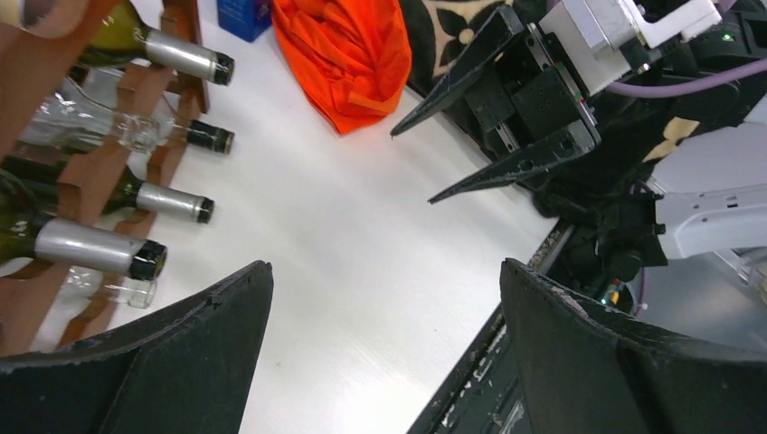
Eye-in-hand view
> Check whether the dark wine bottle at (33, 162) sits less than 50 cm away from the jaw tips.
yes
> Should the end effector go left or right so it's aligned with the wine rack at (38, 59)?
left
> Estimate how much forward motion is left before the fingertips come level with the wine rack.
about 11.6 cm
